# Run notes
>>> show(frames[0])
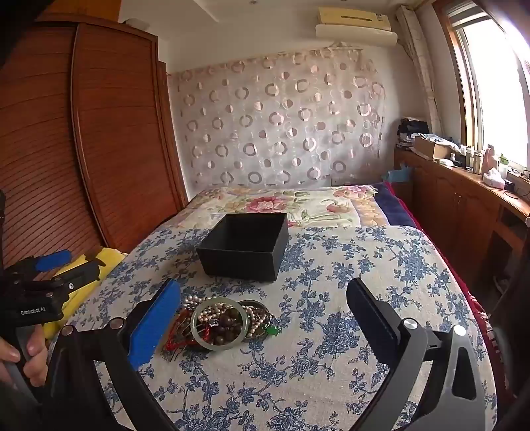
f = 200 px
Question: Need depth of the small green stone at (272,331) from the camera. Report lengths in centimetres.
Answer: The camera is 21.8 centimeters from the small green stone at (272,331).

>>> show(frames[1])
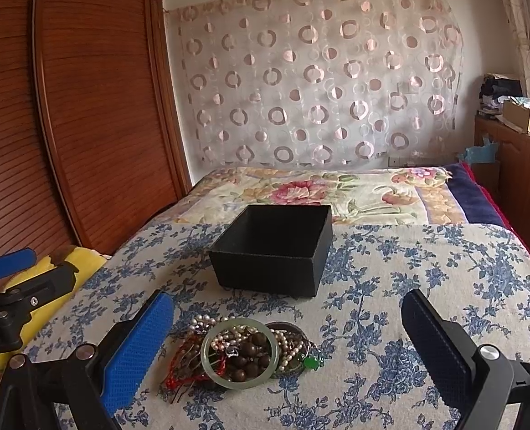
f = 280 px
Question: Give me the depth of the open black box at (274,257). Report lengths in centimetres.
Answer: Maybe 29.7 centimeters.

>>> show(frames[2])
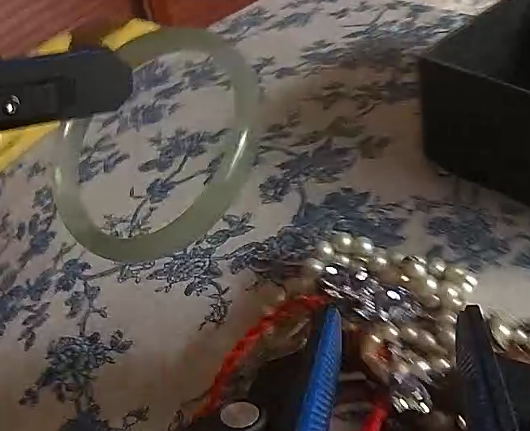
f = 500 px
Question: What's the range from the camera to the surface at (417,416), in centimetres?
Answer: About 13.1 centimeters from the camera.

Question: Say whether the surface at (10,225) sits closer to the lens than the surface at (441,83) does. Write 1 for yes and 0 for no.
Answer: 0

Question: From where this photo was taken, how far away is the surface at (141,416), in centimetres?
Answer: Depth: 17.5 centimeters.

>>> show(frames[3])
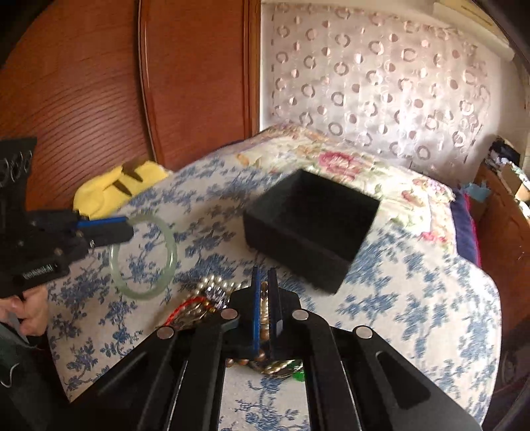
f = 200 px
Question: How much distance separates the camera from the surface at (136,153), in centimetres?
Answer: Its depth is about 75.6 centimeters.

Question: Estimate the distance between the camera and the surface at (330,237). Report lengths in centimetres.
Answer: Approximately 26.1 centimeters.

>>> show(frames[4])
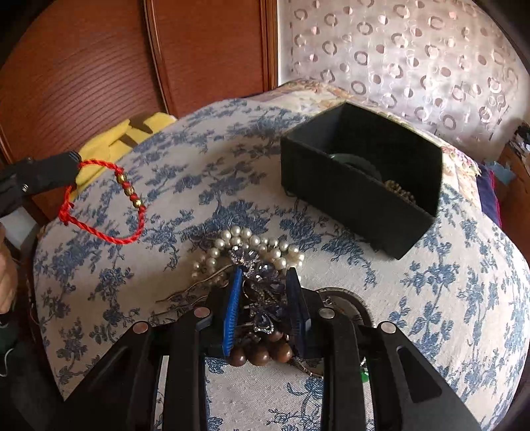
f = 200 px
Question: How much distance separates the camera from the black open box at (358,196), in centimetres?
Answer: Approximately 13.1 centimeters.

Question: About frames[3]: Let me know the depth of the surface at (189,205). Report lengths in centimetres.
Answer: Approximately 32.0 centimeters.

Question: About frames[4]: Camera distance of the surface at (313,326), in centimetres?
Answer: Close to 7.3 centimeters.

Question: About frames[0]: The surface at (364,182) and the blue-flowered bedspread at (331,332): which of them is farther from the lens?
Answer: My answer is the surface at (364,182).

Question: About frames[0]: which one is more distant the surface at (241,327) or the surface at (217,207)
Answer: the surface at (217,207)

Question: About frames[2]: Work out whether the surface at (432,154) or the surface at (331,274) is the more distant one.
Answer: That's the surface at (432,154).

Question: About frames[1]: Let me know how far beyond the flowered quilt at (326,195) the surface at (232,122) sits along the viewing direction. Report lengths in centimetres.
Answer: The surface at (232,122) is farther by 100.0 centimeters.

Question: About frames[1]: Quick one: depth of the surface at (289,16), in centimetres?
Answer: I'd estimate 174.5 centimeters.

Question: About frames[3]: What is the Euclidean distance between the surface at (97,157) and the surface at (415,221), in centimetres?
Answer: It comes to 136.9 centimeters.

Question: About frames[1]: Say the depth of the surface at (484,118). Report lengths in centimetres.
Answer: The depth is 153.4 centimeters.

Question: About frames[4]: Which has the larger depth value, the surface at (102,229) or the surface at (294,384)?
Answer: The surface at (102,229), by depth.

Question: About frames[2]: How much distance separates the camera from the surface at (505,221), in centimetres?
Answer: 19.1 centimeters from the camera.

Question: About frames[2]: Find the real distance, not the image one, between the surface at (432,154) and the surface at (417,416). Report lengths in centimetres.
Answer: I'd say 12.9 centimeters.

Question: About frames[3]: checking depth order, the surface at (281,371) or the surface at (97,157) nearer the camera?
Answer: It's the surface at (281,371).

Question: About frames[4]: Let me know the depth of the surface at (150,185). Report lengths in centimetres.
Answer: Estimated at 20.9 centimeters.

